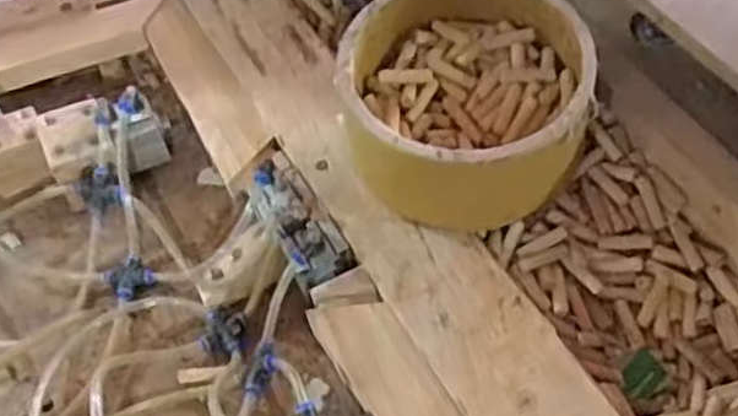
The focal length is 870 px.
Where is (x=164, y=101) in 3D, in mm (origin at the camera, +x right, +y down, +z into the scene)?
(-227, -119, 1008)

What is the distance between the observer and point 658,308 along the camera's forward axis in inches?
29.11

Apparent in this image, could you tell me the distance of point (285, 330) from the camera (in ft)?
2.584

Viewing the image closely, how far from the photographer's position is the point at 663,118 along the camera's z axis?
2.571 feet

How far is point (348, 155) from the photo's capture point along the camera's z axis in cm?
83.3

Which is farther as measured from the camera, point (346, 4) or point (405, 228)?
point (346, 4)

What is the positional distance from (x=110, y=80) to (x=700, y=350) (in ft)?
2.304

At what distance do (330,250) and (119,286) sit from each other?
0.208m

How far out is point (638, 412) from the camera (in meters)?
0.696

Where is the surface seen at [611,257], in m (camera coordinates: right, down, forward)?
(0.218, 0.044, 0.764)

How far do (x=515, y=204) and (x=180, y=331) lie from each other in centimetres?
32.8

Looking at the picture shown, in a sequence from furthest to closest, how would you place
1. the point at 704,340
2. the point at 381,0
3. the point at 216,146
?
the point at 216,146
the point at 381,0
the point at 704,340

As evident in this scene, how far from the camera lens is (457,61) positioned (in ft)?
2.707

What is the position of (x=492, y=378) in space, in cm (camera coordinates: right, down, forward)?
(9.8, 13.5, 67.8)

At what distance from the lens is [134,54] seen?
3.455 feet

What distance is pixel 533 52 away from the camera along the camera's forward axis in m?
0.812

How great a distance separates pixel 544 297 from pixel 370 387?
6.80 inches

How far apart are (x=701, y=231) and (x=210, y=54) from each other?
0.541 m

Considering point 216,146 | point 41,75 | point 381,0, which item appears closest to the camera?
point 381,0

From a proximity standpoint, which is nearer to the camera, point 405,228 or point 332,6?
point 405,228

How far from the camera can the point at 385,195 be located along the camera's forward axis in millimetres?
795

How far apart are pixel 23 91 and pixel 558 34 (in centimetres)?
59.5

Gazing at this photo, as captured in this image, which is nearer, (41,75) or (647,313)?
(647,313)
